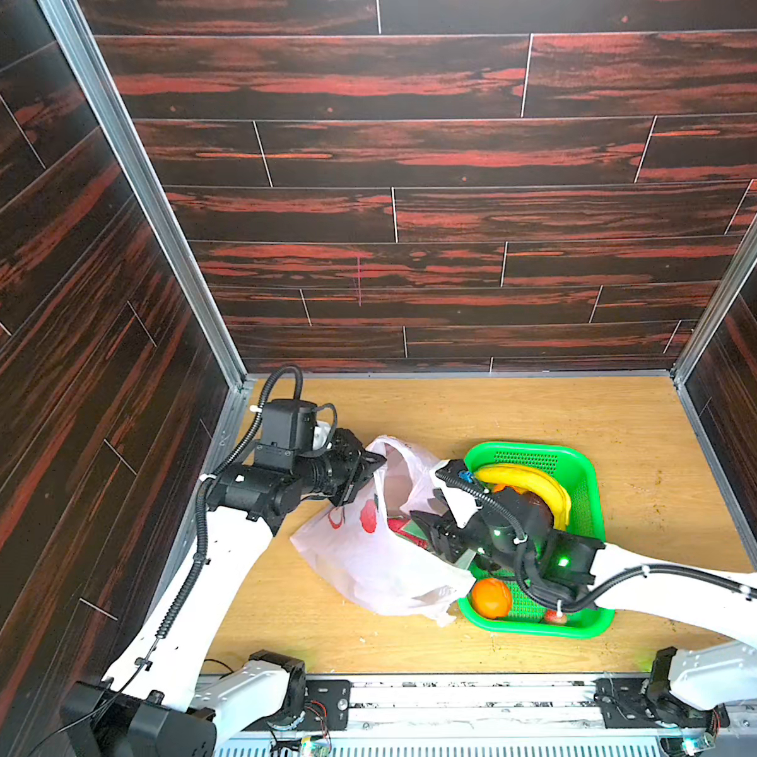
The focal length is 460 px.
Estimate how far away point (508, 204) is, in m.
0.884
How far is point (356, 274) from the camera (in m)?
1.004
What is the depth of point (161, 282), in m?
0.939
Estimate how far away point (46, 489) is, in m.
0.655
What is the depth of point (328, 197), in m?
0.879
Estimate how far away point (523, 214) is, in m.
0.899
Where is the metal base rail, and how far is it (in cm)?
(400, 715), 75.4 cm
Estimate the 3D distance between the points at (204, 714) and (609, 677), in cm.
62.2
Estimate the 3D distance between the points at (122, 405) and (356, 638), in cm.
58.3
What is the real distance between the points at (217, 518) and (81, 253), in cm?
54.3
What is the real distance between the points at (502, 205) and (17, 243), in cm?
75.5
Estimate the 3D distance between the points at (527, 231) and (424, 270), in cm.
22.6
